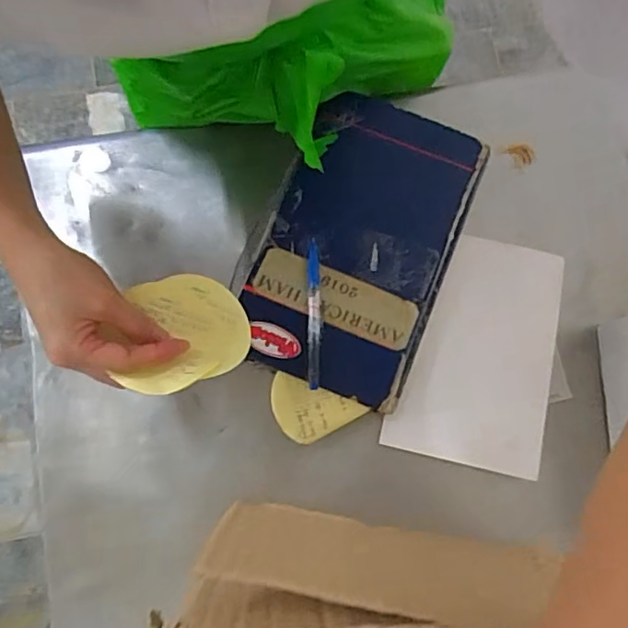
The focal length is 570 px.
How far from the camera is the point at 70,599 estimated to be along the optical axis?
0.491 m

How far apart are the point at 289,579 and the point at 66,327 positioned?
0.226 meters

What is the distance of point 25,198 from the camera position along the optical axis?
381 mm

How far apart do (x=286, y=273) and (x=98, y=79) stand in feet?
3.717

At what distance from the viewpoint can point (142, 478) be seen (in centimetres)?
51.4

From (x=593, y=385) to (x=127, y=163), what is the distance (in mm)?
500

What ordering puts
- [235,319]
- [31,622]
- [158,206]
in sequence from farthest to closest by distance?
[31,622] → [158,206] → [235,319]

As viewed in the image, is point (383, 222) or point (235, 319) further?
point (383, 222)

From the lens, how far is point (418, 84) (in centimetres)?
61.6

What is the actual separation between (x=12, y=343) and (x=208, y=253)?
3.041 feet

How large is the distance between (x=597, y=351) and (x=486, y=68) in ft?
3.594

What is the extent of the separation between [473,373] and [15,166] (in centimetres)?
40.2

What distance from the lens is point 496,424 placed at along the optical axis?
1.650 feet

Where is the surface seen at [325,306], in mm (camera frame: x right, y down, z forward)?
(10, -7, 505)

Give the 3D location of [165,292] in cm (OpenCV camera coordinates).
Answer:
(-10.8, -1.6, 41.4)

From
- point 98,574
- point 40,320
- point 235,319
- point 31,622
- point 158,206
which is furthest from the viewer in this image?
point 31,622

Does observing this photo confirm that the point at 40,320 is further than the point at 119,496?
No

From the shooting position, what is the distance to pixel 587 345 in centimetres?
55.1

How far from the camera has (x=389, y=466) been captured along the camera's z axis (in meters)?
0.516

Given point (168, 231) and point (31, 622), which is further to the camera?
point (31, 622)

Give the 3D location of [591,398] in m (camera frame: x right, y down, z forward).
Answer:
(0.262, 0.079, 0.536)

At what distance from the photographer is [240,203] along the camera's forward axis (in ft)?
1.865

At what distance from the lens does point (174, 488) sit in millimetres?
511
